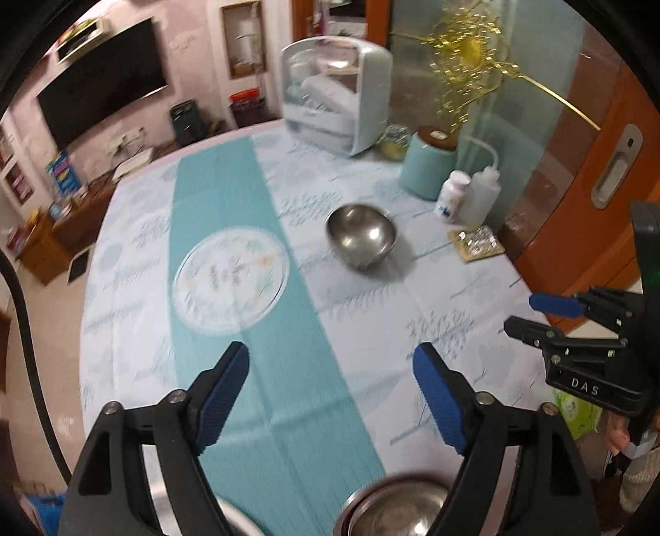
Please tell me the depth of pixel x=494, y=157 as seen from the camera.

approximately 348 millimetres

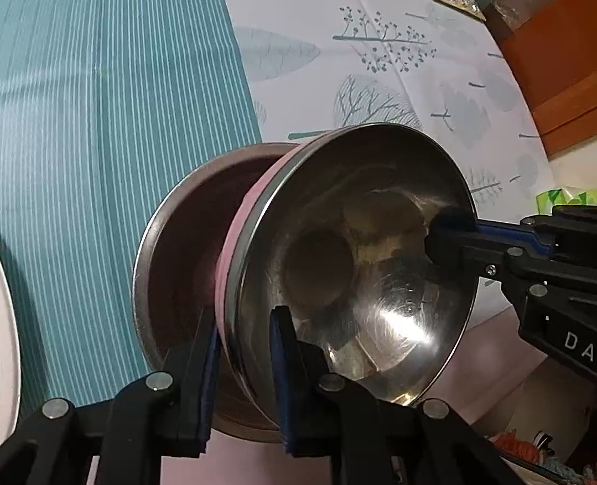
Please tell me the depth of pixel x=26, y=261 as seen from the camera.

approximately 159 millimetres

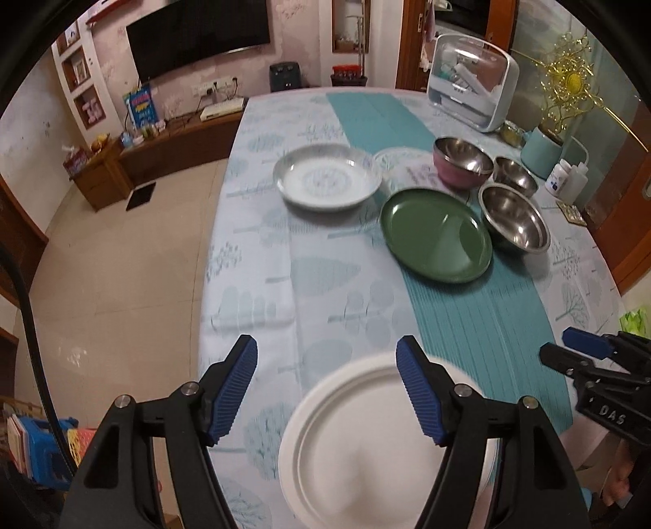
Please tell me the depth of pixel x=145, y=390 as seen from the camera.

approximately 871 millimetres

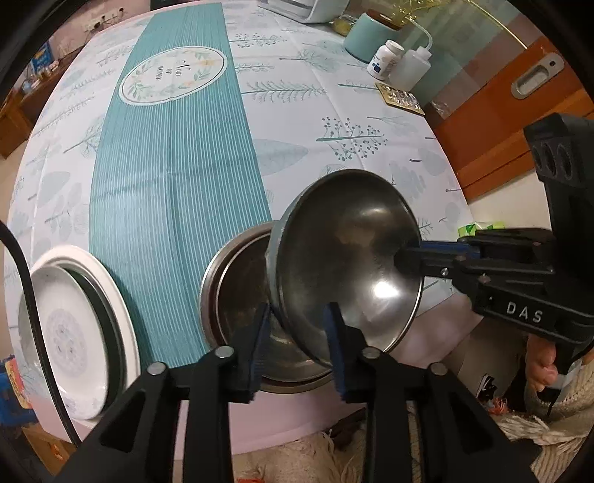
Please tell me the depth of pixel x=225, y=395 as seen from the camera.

approximately 63 millimetres

